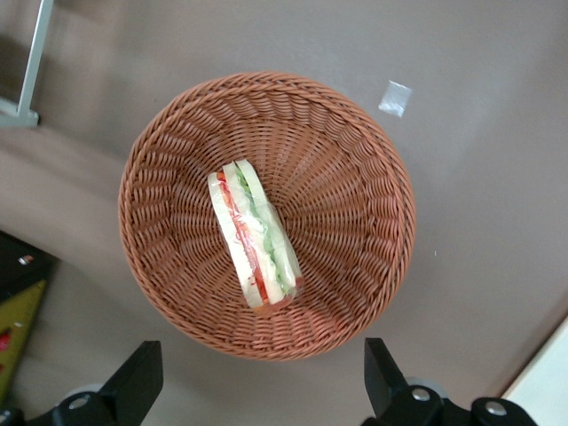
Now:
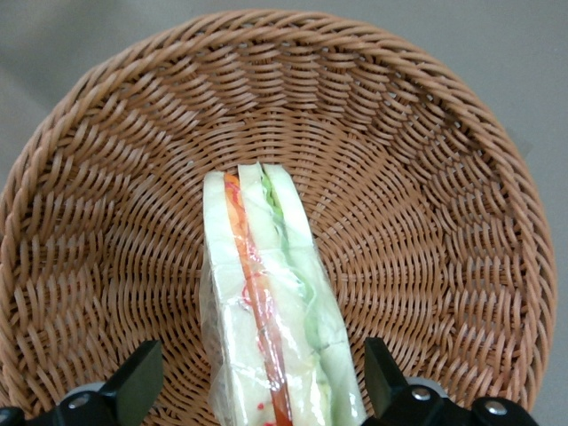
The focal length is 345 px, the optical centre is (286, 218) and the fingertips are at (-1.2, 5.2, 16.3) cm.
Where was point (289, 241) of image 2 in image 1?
[255, 204]
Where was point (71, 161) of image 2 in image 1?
[154, 154]
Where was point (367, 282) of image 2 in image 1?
[316, 208]
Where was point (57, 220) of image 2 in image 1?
[150, 181]
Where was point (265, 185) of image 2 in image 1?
[239, 175]
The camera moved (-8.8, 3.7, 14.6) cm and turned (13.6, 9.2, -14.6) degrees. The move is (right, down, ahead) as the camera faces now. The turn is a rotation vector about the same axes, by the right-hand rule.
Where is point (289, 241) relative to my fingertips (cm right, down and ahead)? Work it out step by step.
Same point in image 1: (255, 204)
Lens distortion: small
With the camera's turn undone = (255, 204) rotated by (-13.6, -9.2, 14.6) degrees = (191, 272)
Disparity in x = 191 - 289 = -98 px
Pixels from centre = 191 - 286 = -95 px
Depth = (focal length * move right - pixels from centre * move ahead) / disparity = (345 * (-8.8) - (-95) * 14.6) / (-98) = (-3036 - (-1387)) / (-98) = -1649 / (-98) = 16.8 cm
Right of the camera = (x - centre x) * depth / focal length = (289 - 286) * 16.8 / 345 = 0.1 cm
Down from the camera = (y - centre y) * depth / focal length = (241 - 218) * 16.8 / 345 = 1.1 cm
From the fingertips = (right, down, depth) - fingertips = (0.1, 1.1, 16.8) - (-1.2, 5.2, 16.3) = (1.3, -4.1, 0.5) cm
Would closing now pinch that exact spot? no
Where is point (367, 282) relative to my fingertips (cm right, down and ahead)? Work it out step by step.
Same point in image 1: (316, 208)
Lens distortion: small
With the camera's turn undone = (316, 208) rotated by (-13.6, -9.2, 14.6) degrees = (252, 291)
Disparity in x = 252 - 367 = -115 px
Pixels from centre = 252 - 286 = -34 px
Depth = (focal length * move right - pixels from centre * move ahead) / disparity = (345 * (-8.8) - (-34) * 14.6) / (-115) = (-3036 - (-496.4)) / (-115) = -2539.6 / (-115) = 22.1 cm
Right of the camera = (x - centre x) * depth / focal length = (367 - 286) * 22.1 / 345 = 5.2 cm
Down from the camera = (y - centre y) * depth / focal length = (282 - 218) * 22.1 / 345 = 4.1 cm
From the fingertips = (right, down, depth) - fingertips = (5.2, 4.1, 22.1) - (-1.2, 5.2, 16.3) = (6.4, -1.1, 5.8) cm
Would closing now pinch that exact spot? no
